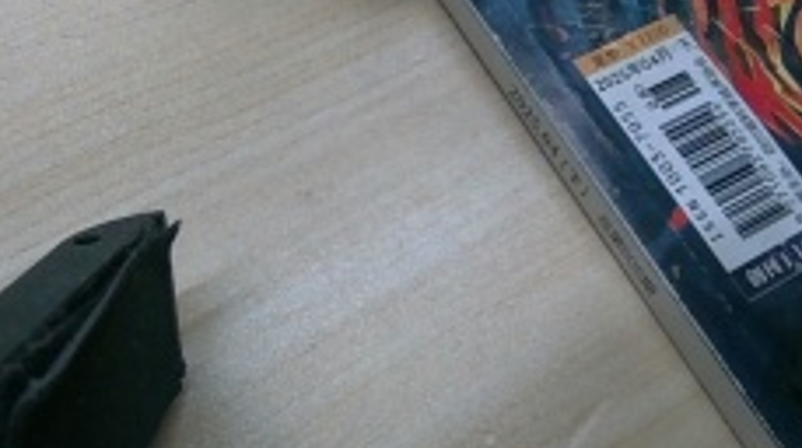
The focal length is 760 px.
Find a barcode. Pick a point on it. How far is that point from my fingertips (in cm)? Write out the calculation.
Where the fingertips would meet: pixel (491, 243), depth ~ 11.4 cm
Barcode: pixel (740, 183), depth ~ 10.9 cm
Forward = object depth - fingertip depth = 10.9 - 11.4 = -0.5 cm
Right of the fingertips ~ 3.5 cm
Down from the fingertips ~ -0.9 cm
Straight-line distance = sqrt(forward**2 + right**2 + down**2) = sqrt((-0.5)**2 + 3.5**2 + (-0.9)**2) = 3.6 cm
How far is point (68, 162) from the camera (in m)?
0.111
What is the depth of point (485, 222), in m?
0.113
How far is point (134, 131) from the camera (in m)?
0.115
